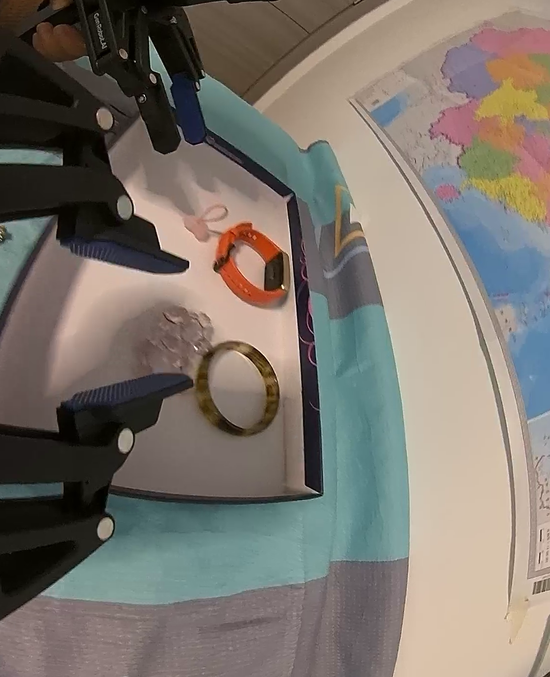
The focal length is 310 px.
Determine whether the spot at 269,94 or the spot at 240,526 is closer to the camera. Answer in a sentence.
Of the spot at 240,526 and the spot at 269,94, the one nearer the lens is the spot at 240,526.
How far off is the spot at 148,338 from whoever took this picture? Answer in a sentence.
The z-distance from the camera to the spot at 148,338 is 16.1 cm.
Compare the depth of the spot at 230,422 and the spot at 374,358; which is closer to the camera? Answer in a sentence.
Looking at the spot at 230,422 and the spot at 374,358, the camera sits closer to the spot at 230,422.
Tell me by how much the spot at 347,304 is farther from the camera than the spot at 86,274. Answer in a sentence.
Behind the spot at 86,274, at a greater camera distance, sits the spot at 347,304, by 19.2 cm.
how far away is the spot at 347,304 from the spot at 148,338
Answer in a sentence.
The spot at 148,338 and the spot at 347,304 are 23.8 cm apart.
